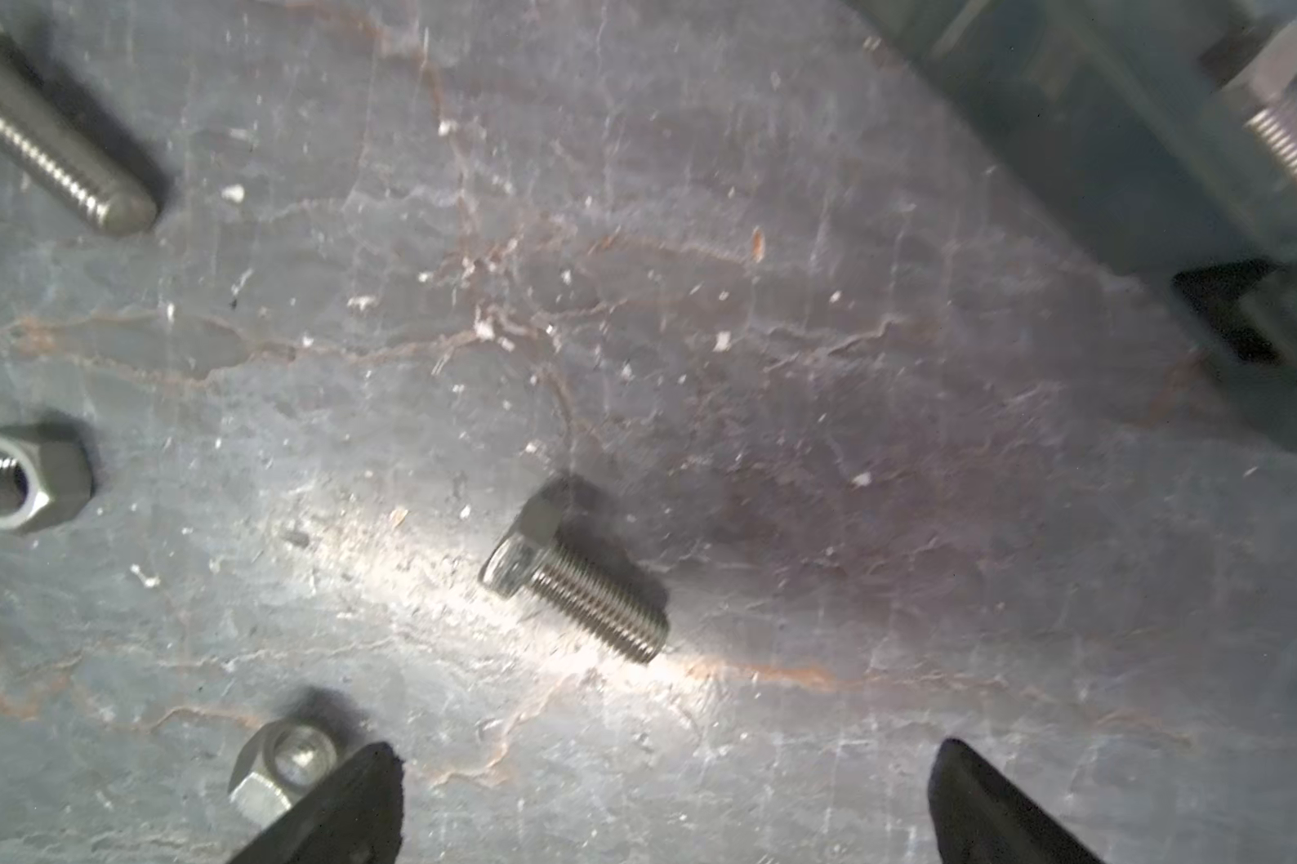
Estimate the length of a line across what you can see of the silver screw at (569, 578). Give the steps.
Real size ≈ 5.0 cm
Opposite edges: (504, 535), (664, 642)
Size in pixels = √((664 − 504)² + (642 − 535)²) = 192 px
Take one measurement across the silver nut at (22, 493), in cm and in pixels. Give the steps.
Real size ≈ 2.5 cm
Opposite edges: (22, 429), (22, 533)
Size in pixels = 533 − 429 = 104 px
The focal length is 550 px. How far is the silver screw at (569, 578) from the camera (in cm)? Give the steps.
Distance = focal length × real size / size in pixels = 550 × 5.0 / 192 = 14.3 cm
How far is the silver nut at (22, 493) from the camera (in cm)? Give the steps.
Distance = focal length × real size / size in pixels = 550 × 2.5 / 104 = 13.2 cm
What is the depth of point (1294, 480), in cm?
15.4
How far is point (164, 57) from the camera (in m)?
0.140
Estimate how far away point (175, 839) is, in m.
0.167
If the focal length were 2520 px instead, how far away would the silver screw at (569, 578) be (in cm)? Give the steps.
Distance = focal length × real size / size in pixels = 2520 × 5.0 / 192 = 65.6 cm
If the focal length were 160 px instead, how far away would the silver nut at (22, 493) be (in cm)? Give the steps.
Distance = focal length × real size / size in pixels = 160 × 2.5 / 104 = 3.8 cm
